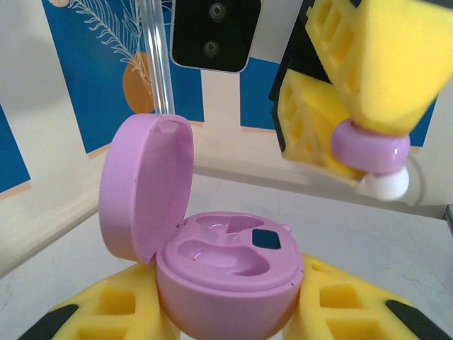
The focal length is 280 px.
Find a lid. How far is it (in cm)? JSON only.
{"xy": [145, 187], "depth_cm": 8.1}
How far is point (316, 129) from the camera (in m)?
0.095
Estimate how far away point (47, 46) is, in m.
0.504
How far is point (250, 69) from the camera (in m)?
0.674
